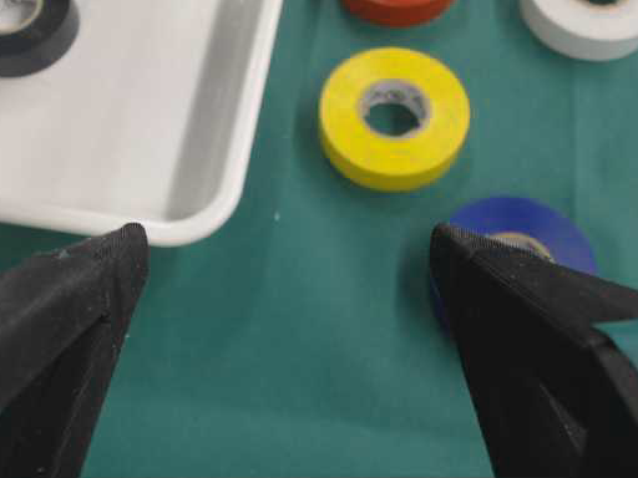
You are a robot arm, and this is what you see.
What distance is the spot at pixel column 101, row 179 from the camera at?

0.390m

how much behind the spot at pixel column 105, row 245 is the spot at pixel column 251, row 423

0.206m

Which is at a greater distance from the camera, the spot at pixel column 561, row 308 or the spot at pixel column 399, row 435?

the spot at pixel column 399, row 435

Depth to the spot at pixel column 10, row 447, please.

0.126m

